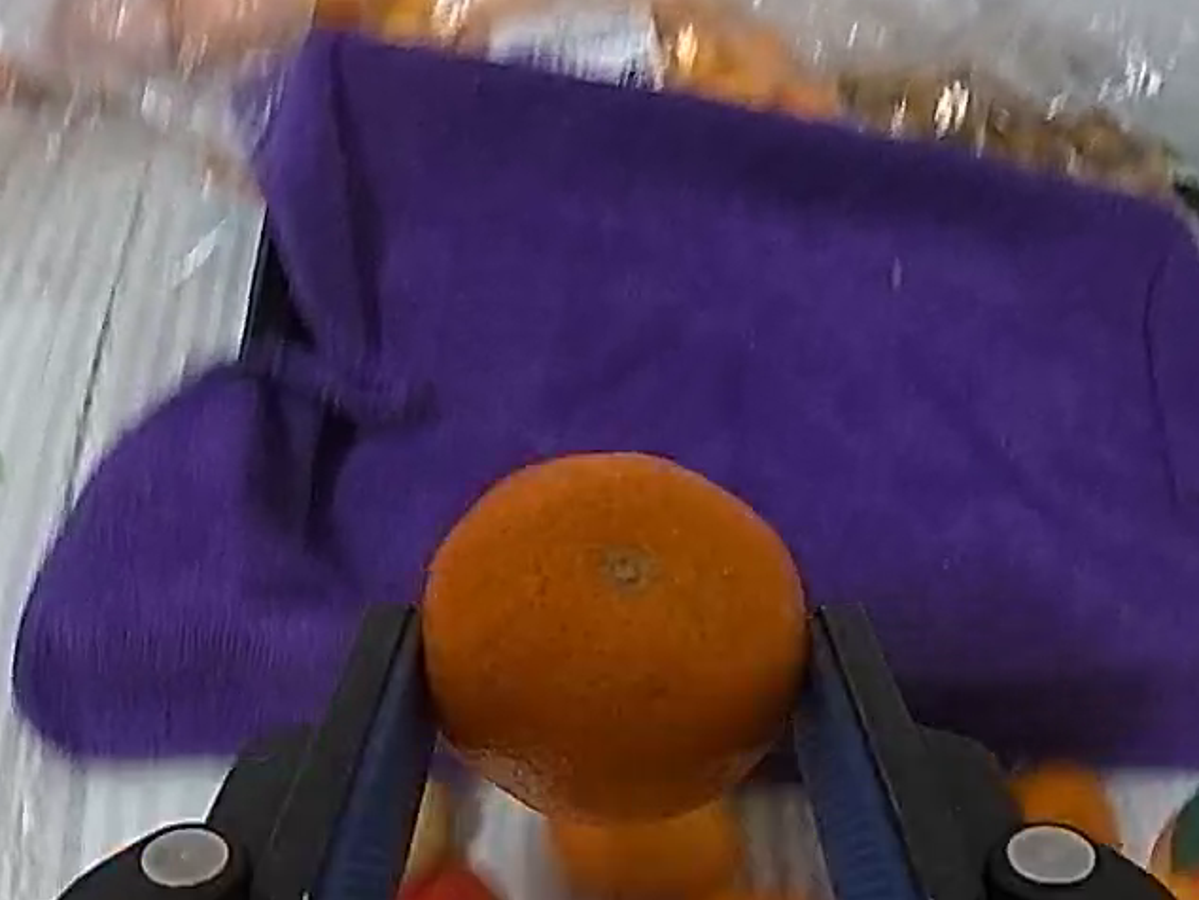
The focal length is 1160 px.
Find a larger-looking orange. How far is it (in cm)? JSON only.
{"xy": [615, 628], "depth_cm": 10.5}
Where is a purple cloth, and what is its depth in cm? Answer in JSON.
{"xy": [993, 398], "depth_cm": 35.9}
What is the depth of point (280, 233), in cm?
28.1
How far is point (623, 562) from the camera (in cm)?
10.8
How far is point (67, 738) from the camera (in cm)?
20.6
